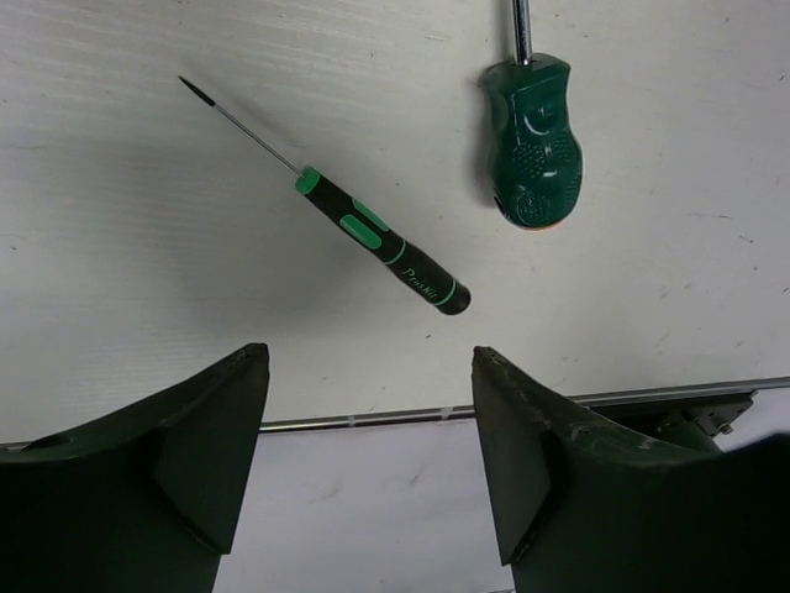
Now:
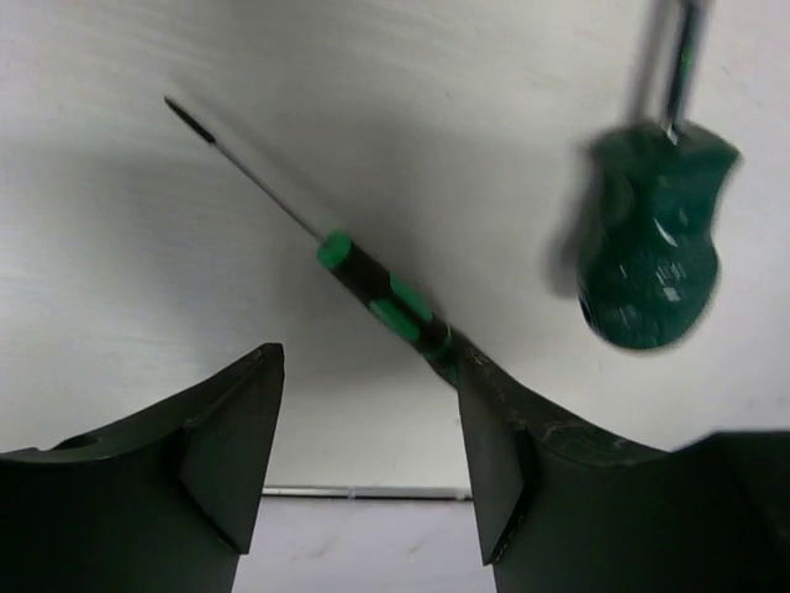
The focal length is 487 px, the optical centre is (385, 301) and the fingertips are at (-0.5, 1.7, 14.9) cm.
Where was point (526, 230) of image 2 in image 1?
[446, 153]
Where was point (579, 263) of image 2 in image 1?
[488, 170]
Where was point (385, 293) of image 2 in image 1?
[350, 211]
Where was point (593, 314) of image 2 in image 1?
[505, 207]
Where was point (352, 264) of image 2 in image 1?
[322, 191]
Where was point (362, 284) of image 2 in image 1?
[331, 206]
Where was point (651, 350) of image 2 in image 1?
[548, 223]
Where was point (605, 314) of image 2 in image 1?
[511, 203]
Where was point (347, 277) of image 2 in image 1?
[319, 201]
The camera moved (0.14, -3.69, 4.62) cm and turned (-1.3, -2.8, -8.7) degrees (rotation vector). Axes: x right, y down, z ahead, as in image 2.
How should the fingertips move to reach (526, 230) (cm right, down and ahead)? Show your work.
Same point in image 1: (446, 153)
Lens distortion: small
With the camera's turn undone = (446, 153) rotated by (1.3, 2.8, 8.7) degrees = (494, 153)
Parallax in y = 153 − 230 = -77 px
Pixels from centre = 153 − 301 = -148 px
Depth = (focal length × move down − pixels from centre × move ahead) ÷ parallax = (487 × (-3.69) − (-148) × 4.62) ÷ (-77) = (-1797.03 − (-683.76)) ÷ (-77) = -1113.27 ÷ (-77) = 14.5 cm
Right of the camera = (x − centre x) × depth ÷ focal length = (526 − 385) × 14.5 ÷ 487 = 4.2 cm
Down from the camera = (y − centre y) × depth ÷ focal length = (230 − 301) × 14.5 ÷ 487 = -2.1 cm
From the fingertips = (right, down, depth) − fingertips = (4.2, -2.1, 14.5) − (-0.5, 1.7, 14.9) = (4.7, -3.8, -0.4) cm
Between the fingers? no
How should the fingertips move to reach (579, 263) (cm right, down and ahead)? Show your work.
Same point in image 1: (488, 170)
Lens distortion: small
With the camera's turn undone = (488, 170) rotated by (1.3, 2.8, 8.7) degrees = (534, 176)
Parallax in y = 176 − 263 = -87 px
Pixels from centre = 176 − 301 = -125 px
Depth = (focal length × move down − pixels from centre × move ahead) ÷ parallax = (487 × (-3.69) − (-125) × 4.62) ÷ (-87) = (-1797.03 − (-577.5)) ÷ (-87) = -1219.53 ÷ (-87) = 14.0 cm
Right of the camera = (x − centre x) × depth ÷ focal length = (579 − 385) × 14.0 ÷ 487 = 5.6 cm
Down from the camera = (y − centre y) × depth ÷ focal length = (263 − 301) × 14.0 ÷ 487 = -1.1 cm
From the fingertips = (right, down, depth) − fingertips = (5.6, -1.1, 14.0) − (-0.5, 1.7, 14.9) = (6.1, -2.8, -0.9) cm
Between the fingers? no
